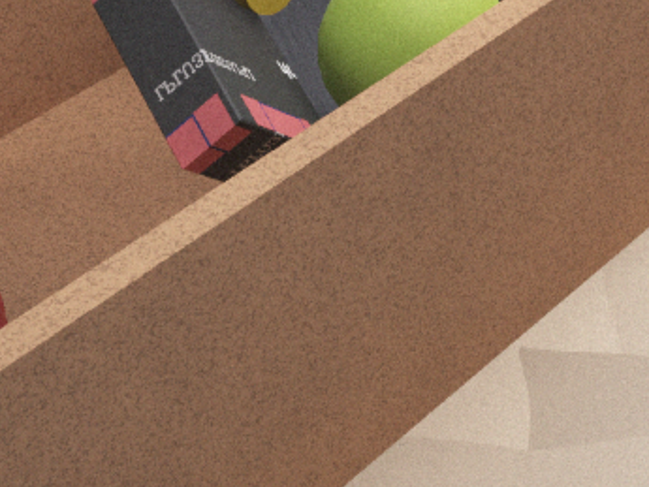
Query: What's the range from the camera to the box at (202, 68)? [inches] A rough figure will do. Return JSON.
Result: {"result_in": 21}
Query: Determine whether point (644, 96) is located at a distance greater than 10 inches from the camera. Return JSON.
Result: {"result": true}
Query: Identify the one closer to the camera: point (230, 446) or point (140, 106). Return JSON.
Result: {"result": "point (230, 446)"}
